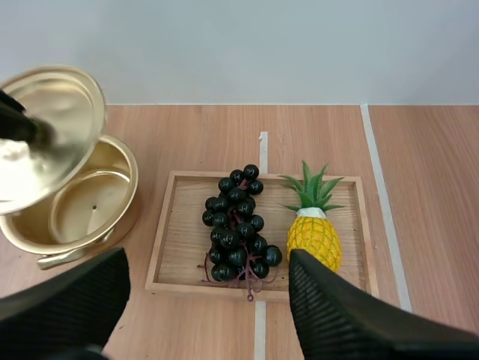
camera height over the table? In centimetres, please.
~37 centimetres
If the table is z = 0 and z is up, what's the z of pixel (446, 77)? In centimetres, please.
~5 centimetres
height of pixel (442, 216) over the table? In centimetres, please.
~0 centimetres
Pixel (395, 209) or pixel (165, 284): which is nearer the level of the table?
pixel (395, 209)
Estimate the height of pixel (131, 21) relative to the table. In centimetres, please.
~15 centimetres
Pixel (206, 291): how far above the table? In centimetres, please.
~2 centimetres
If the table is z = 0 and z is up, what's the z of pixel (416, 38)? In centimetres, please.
~12 centimetres
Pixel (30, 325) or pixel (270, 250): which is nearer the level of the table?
pixel (270, 250)
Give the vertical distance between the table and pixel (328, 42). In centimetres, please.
~11 centimetres
